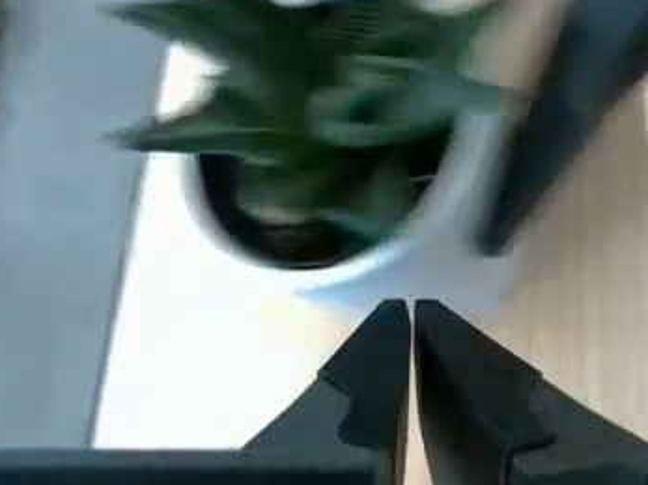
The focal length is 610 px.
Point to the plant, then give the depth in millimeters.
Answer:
(310, 83), 129 millimeters

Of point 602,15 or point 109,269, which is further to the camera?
point 109,269

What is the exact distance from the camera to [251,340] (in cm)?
21.4

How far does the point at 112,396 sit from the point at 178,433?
0.036m

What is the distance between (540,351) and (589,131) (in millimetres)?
76

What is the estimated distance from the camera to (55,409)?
5.209 feet

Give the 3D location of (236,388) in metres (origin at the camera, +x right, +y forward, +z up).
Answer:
(-0.030, 0.212, -0.050)

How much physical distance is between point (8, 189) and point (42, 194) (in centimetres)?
17.0

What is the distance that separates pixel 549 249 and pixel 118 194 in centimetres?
167.3

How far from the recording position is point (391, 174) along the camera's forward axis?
0.438 ft

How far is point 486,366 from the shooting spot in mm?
77

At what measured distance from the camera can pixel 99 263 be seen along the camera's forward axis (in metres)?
1.671

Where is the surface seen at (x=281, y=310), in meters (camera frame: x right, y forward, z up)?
(-0.015, 0.211, -0.023)

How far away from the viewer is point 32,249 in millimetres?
1826

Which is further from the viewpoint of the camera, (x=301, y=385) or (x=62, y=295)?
(x=62, y=295)

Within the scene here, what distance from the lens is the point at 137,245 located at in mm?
255

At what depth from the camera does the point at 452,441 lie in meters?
0.078

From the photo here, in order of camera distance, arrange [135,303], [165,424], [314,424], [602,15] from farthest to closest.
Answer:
1. [135,303]
2. [165,424]
3. [602,15]
4. [314,424]
